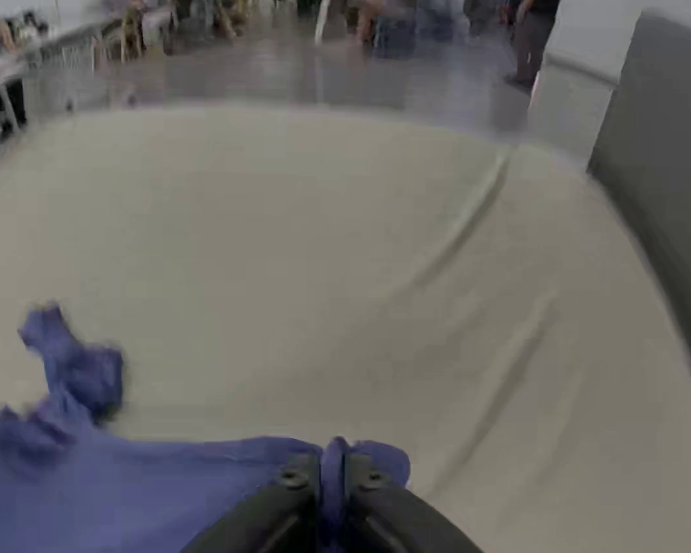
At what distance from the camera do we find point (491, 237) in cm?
63.0

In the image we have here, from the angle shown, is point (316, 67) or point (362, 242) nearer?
point (362, 242)

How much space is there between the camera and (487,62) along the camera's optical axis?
4.185 m

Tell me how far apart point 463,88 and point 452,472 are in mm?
3528

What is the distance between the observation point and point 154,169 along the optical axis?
736 mm

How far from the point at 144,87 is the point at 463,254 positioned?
3.449 metres

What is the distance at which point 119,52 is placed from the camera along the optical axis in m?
3.645

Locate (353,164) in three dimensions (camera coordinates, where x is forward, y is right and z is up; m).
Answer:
(0.771, 0.018, 0.241)

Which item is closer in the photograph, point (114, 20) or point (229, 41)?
point (114, 20)

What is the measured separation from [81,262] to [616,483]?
862 mm

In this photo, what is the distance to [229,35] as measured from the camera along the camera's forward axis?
407.9cm

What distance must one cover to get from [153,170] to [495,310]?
0.738 meters

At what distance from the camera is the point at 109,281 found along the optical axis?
50.0 centimetres

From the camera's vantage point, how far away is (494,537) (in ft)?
0.984

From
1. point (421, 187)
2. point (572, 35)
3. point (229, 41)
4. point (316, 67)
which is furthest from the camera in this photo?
point (572, 35)

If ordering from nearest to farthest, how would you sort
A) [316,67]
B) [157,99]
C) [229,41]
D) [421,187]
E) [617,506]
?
1. [617,506]
2. [421,187]
3. [157,99]
4. [316,67]
5. [229,41]

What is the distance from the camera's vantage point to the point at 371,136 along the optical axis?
0.882 metres

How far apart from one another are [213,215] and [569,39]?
292.55 inches

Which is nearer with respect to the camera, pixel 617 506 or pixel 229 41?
pixel 617 506

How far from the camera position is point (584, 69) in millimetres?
5325

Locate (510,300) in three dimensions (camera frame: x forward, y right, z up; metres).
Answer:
(0.526, 0.250, -0.035)

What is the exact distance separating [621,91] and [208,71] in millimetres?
3419

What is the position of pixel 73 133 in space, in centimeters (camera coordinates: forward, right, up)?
(91.6, -86.0, 47.3)
